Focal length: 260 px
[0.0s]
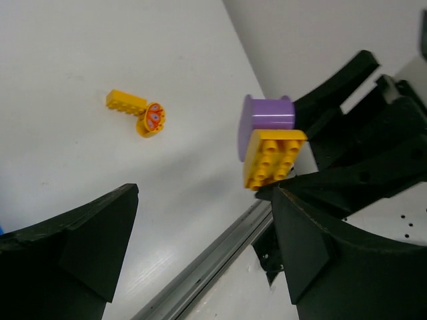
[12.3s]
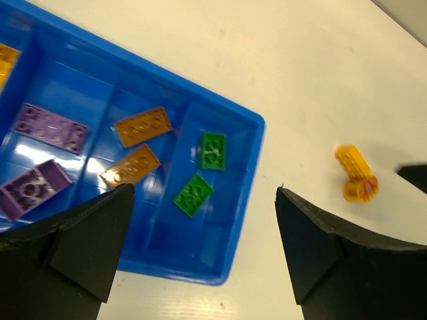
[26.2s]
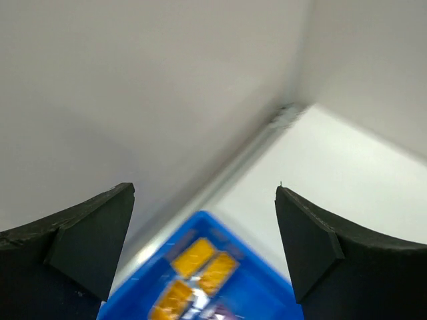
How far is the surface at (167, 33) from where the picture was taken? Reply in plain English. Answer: Close to 27.4 cm.
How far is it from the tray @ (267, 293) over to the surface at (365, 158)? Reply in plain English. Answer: ~35.8 cm
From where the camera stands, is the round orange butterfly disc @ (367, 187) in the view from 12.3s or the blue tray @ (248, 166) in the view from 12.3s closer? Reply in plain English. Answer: The blue tray is closer to the camera.
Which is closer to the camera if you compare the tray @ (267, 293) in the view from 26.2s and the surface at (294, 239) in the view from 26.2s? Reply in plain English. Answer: The nearer one is the surface at (294, 239) in the view from 26.2s.
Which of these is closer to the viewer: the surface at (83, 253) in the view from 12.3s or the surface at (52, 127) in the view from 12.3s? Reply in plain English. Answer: The surface at (83, 253) in the view from 12.3s is the nearer one.
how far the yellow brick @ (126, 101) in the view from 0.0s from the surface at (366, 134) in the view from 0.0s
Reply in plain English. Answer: They're about 37.3 cm apart.
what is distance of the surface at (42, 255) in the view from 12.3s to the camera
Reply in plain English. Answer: Somewhere near 7.3 cm.
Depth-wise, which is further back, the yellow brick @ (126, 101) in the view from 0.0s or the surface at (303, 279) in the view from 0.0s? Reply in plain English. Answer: Probably the yellow brick @ (126, 101) in the view from 0.0s.
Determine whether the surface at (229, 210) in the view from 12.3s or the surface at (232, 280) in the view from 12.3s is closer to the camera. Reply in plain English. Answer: Going with the surface at (229, 210) in the view from 12.3s.
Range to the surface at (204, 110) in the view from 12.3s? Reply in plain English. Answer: The depth is 31.8 cm.
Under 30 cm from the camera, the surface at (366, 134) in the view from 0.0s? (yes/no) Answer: Yes
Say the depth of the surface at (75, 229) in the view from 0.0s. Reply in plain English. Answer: 8.5 cm.
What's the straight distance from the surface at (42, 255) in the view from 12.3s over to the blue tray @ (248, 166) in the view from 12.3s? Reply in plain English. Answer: I'd say 24.7 cm.
